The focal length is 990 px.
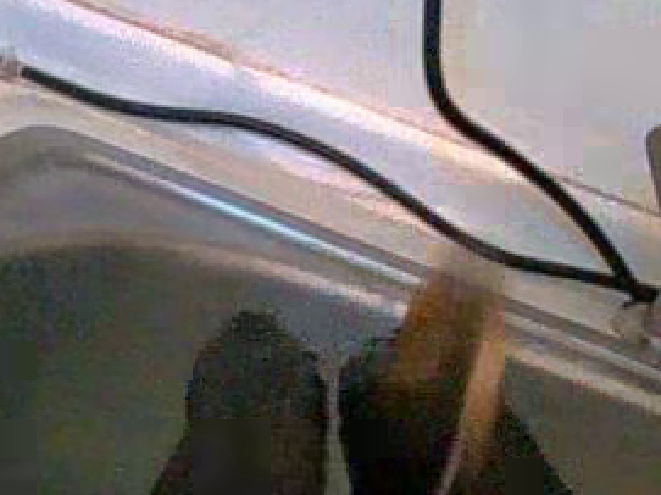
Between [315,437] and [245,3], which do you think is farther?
[245,3]

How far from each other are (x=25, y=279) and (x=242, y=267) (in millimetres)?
78

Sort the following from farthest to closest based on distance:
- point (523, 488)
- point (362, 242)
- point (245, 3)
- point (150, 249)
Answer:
point (245, 3)
point (362, 242)
point (150, 249)
point (523, 488)

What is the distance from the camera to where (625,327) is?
0.391 m

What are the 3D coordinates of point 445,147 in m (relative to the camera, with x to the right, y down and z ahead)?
(0.048, -0.043, 0.425)

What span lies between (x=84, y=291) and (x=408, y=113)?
0.181 m

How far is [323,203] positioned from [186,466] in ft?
1.110

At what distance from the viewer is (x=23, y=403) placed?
301 millimetres

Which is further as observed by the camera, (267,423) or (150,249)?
(150,249)

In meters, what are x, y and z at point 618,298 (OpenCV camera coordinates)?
(0.119, 0.022, 0.413)

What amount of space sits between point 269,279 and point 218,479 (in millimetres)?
274

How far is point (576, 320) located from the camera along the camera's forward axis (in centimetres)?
38.9

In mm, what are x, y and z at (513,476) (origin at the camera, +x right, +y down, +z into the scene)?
(13, 17, 71)

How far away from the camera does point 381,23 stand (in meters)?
0.423

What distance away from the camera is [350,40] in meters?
0.427

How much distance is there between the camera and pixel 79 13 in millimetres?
431

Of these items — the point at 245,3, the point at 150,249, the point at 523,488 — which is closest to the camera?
the point at 523,488

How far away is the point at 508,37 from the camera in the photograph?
1.366 feet

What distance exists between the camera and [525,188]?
41.8 cm

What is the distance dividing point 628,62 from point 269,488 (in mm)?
379

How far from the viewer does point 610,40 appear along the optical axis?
41.1 centimetres

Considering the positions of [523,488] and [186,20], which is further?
[186,20]

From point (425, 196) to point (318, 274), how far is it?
9.1 centimetres
